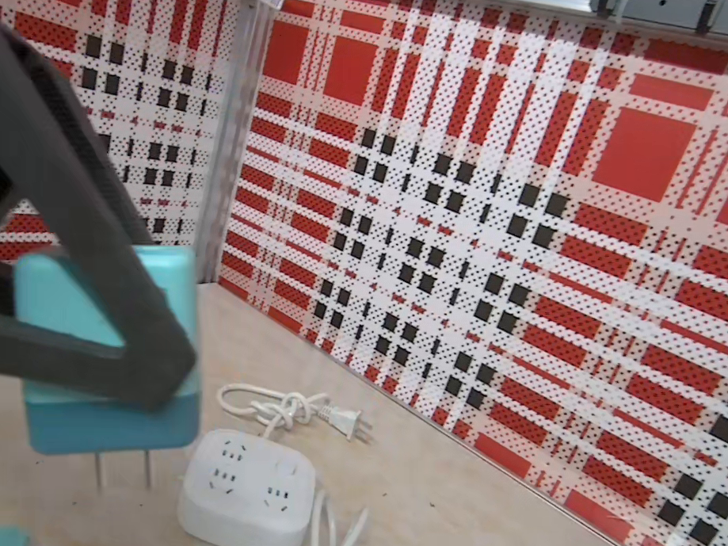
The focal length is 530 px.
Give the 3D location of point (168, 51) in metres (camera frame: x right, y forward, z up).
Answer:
(-0.260, 0.697, 0.270)

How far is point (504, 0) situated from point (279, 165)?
14.07 inches

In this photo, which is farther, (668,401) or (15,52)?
(668,401)

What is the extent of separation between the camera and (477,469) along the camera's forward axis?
58.6 centimetres

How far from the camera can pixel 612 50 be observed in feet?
1.893

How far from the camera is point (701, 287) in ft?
1.824

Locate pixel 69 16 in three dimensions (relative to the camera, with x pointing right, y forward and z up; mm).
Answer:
(-329, 578, 265)

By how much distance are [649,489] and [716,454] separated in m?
0.073

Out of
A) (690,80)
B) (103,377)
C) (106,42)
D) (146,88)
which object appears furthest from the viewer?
(146,88)

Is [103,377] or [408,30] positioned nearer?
[103,377]

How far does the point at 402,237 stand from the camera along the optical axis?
2.344 feet

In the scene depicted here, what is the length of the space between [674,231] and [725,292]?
70mm

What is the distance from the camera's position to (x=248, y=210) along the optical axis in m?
0.840

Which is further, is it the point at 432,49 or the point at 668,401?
the point at 432,49

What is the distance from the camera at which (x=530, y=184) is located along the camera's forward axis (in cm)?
62.9

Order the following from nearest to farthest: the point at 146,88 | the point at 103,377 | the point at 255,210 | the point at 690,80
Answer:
1. the point at 103,377
2. the point at 690,80
3. the point at 146,88
4. the point at 255,210

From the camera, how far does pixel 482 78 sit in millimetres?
645

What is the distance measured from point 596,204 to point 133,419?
568 mm

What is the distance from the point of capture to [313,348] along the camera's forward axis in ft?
2.555

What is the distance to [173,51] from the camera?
706 mm

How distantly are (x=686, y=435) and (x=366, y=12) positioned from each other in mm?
586

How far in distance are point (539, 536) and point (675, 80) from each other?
42.4 centimetres

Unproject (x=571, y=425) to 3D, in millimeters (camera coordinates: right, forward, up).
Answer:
(233, 628, -167)
